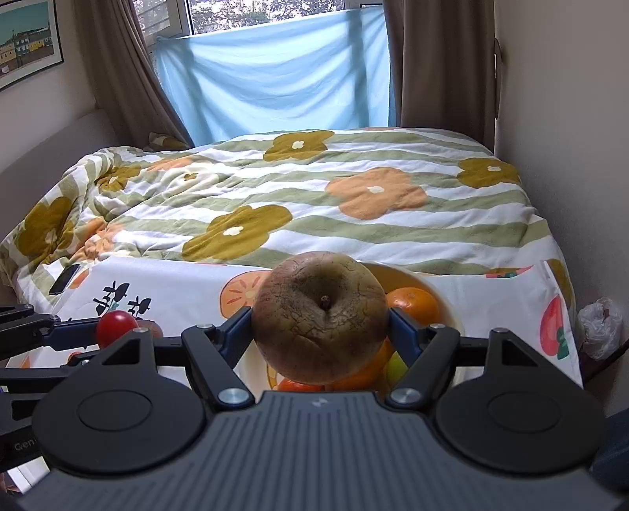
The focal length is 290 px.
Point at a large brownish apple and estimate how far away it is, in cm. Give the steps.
Pixel: (319, 317)
Endpoints: (252, 317), (388, 317)
Apparent size = 388 - 252 = 136 px
True size ≈ 5.7 cm
Distance = focal length * true size / apparent size = 290 * 5.7 / 136 = 12.2 cm
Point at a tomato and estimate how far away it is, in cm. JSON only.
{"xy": [116, 322], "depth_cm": 14.0}
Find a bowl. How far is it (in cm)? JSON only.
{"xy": [397, 275], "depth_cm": 29.2}
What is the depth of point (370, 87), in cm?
133.4
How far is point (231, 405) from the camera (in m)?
0.054
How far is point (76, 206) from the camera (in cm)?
83.4
